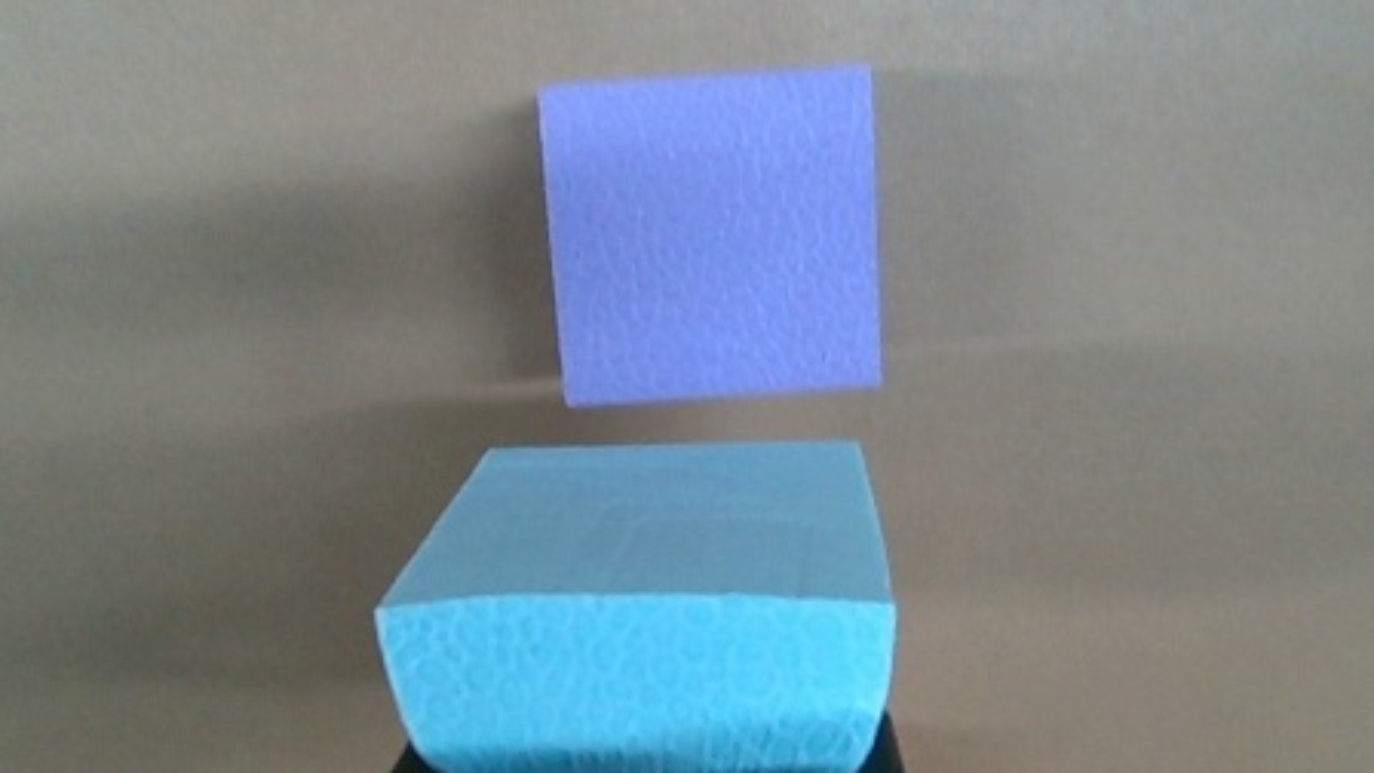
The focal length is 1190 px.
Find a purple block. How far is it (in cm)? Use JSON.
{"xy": [710, 197], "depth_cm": 21.2}
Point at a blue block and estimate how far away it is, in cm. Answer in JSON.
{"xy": [636, 636], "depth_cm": 13.1}
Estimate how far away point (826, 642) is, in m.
0.131
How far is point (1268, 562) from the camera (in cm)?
29.9
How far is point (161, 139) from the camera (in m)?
0.263
